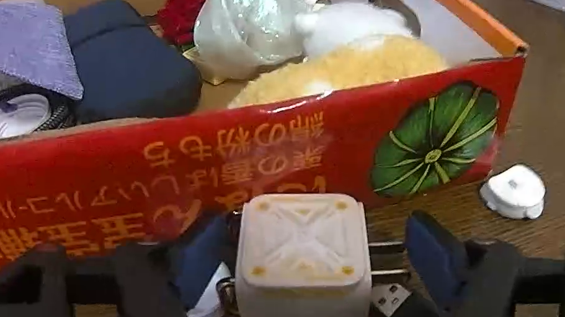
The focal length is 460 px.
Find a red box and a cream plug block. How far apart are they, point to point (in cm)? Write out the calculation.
Red box: pixel (175, 181), depth ~ 14.5 cm
Cream plug block: pixel (301, 261), depth ~ 13.7 cm
Difference across the image ~ 4.7 cm
Depth difference = 14.5 - 13.7 = 0.8 cm
Distance = sqrt(difference across the image**2 + depth difference**2) = sqrt(4.7**2 + 0.8**2) = 4.8 cm
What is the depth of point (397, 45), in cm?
19.3
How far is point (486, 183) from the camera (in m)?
0.20
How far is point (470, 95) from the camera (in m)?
0.17
